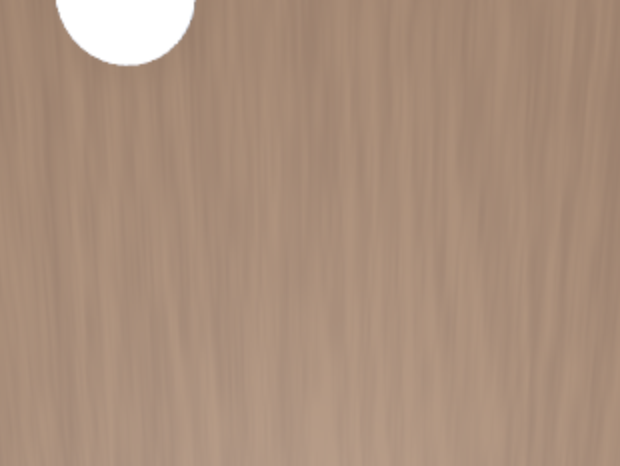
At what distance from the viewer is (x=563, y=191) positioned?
18.2 cm

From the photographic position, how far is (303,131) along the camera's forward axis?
17.9cm

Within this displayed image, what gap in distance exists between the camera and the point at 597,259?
18.4 cm

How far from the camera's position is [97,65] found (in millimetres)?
176

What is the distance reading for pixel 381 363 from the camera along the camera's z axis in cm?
18.8

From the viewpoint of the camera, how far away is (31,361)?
0.615 feet

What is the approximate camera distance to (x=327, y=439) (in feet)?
0.627
